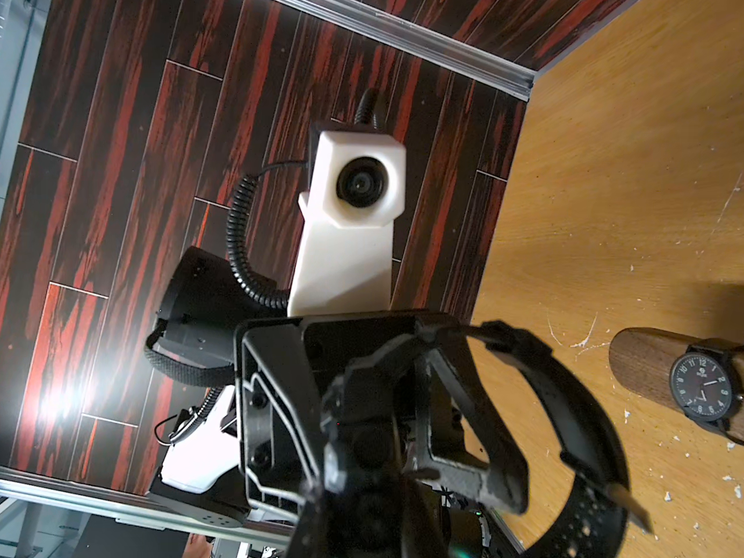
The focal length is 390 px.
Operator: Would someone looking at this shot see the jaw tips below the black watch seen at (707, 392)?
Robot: Yes.
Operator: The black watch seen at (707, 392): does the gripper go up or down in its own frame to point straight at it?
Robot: To aim directly at the black watch seen at (707, 392), the end effector must shift, in its own frame, down.
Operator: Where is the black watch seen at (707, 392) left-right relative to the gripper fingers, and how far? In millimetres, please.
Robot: 221 millimeters to the right to line up with the black watch seen at (707, 392).
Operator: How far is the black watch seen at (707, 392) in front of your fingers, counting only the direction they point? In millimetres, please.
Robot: I'd say 130 millimeters.
